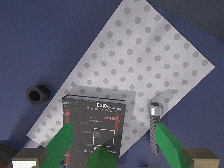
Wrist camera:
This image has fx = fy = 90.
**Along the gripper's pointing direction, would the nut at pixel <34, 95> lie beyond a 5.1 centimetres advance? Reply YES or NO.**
YES

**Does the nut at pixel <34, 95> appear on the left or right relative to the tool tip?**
left

